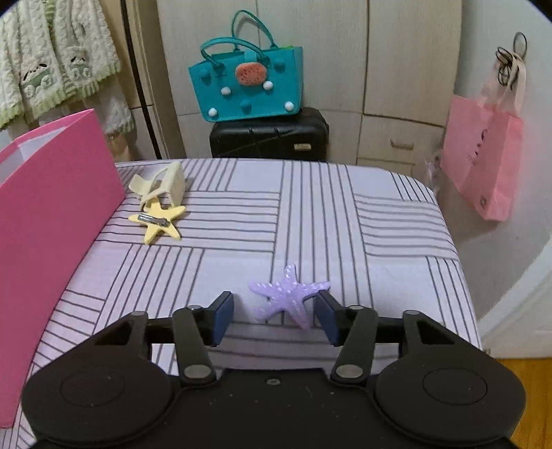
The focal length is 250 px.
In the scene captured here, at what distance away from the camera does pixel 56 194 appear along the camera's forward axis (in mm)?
156

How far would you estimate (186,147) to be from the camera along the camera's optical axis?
992 mm

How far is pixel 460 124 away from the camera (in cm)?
53.8

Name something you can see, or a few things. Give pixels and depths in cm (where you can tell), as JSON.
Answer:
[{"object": "purple starfish clip", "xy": [290, 297], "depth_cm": 16.6}, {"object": "teal bag", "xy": [247, 86], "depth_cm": 63.4}, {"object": "pink box", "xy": [51, 207]}, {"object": "yellow starfish clip", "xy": [157, 221], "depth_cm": 20.7}, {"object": "pink paper bag", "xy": [483, 166], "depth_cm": 45.5}, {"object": "black case", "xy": [269, 138], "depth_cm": 70.0}]

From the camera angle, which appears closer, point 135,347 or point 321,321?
point 135,347

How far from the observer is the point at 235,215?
0.23m

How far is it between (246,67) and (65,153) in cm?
56.7

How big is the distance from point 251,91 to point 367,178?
54.6 cm

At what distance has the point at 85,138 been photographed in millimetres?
177

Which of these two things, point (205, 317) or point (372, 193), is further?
point (372, 193)

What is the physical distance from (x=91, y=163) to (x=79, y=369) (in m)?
0.22

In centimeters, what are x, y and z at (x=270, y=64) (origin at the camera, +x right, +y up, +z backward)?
(-0.4, 47.7, -58.2)

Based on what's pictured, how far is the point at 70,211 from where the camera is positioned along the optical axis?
6.93 inches

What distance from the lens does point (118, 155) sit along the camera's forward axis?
95.7 cm

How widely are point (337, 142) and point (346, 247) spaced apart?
830mm

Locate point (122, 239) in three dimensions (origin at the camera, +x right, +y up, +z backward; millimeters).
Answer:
(-140, 1, -212)

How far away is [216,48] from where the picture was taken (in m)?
0.68

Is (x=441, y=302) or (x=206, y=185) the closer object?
(x=441, y=302)
